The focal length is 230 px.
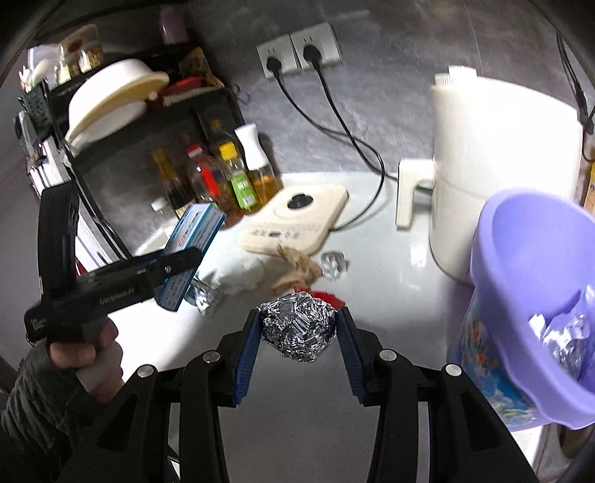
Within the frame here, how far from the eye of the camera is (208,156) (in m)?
0.460

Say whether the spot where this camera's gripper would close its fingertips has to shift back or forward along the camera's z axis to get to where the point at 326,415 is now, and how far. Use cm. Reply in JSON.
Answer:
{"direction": "forward", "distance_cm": 6.2}

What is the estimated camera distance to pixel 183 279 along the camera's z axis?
0.193m

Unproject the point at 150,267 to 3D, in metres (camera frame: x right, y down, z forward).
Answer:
(-0.107, 0.009, 0.142)

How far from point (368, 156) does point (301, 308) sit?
415 mm

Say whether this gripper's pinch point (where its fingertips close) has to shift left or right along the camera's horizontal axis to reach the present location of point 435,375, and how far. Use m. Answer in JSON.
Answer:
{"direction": "right", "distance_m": 0.050}

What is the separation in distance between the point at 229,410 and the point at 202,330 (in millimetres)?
141

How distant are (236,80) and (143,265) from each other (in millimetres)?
512

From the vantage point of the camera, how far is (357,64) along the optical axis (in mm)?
299

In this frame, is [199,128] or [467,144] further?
[199,128]

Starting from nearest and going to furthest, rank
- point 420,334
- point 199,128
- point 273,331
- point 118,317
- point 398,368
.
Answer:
point 398,368, point 273,331, point 420,334, point 118,317, point 199,128

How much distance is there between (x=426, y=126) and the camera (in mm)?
323

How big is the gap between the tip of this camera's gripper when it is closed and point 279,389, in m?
0.153

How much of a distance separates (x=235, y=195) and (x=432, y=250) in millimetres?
441

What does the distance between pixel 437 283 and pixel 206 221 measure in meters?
0.294

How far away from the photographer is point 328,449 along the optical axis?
0.161m

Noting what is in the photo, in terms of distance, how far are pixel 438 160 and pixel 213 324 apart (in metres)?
0.385

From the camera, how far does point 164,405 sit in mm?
57

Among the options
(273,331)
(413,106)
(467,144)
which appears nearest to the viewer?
(273,331)

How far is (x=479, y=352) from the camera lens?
0.106 m

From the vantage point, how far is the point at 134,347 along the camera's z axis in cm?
31.8

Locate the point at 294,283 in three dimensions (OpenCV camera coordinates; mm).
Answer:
(-4, 40, 320)

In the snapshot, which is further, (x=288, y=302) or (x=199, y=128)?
(x=199, y=128)

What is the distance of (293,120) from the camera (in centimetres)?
44.7

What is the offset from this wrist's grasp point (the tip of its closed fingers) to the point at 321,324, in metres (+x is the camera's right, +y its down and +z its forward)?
(0.011, -0.001, -0.016)

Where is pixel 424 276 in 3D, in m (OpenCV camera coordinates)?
(0.179, 0.030, 0.288)
